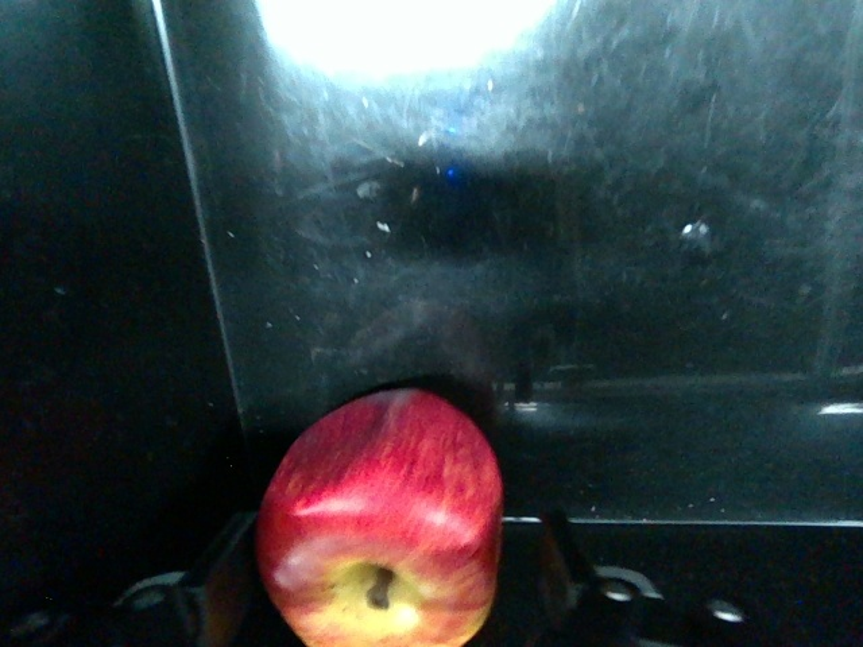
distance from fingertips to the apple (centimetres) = 4.1
